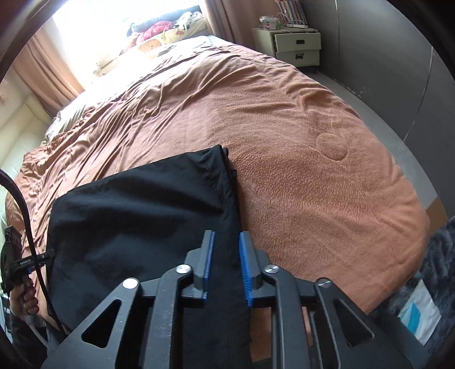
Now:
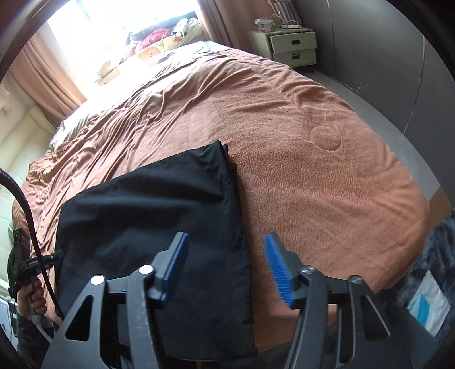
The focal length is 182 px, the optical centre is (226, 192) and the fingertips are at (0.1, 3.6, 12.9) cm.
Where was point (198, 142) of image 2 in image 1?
[196, 143]
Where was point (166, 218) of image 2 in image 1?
[161, 227]
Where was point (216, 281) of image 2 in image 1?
[212, 298]
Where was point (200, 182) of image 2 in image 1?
[198, 191]
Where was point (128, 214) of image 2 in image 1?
[120, 218]
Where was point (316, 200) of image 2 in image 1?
[320, 214]
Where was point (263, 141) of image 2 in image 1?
[265, 145]
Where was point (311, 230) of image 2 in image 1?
[313, 246]
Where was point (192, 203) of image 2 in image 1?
[188, 213]
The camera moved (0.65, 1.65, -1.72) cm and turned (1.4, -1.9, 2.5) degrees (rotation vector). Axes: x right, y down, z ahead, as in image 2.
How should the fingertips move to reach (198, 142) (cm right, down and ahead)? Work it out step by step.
Match in image 1: (196, 143)
Lens distortion: small
With the camera's turn undone = (196, 143) rotated by (-1.4, 1.9, -2.5) degrees = (200, 149)
Shift in y = 149 - 142 = 7 px, too small to triangulate
Depth by eye ≈ 31.0 cm
Right of the camera ≈ -5.0 cm
Down from the camera ≈ -8.7 cm
Offset = (right, down, depth) - fingertips = (-5.0, -8.7, 31.0) - (0.1, 3.6, 12.9) = (-5.1, -12.3, 18.1) cm
Between the fingers? no
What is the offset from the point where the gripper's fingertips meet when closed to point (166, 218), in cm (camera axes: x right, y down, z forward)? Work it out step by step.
Match in image 1: (161, 227)
Lens distortion: too large to triangulate
Depth by eye ≈ 24.0 cm
Right of the camera ≈ -8.3 cm
Down from the camera ≈ 3.6 cm
Offset = (right, down, depth) - fingertips = (-8.3, 3.6, 24.0) - (0.1, 3.6, 12.9) = (-8.4, 0.0, 11.1) cm
Between the fingers? no
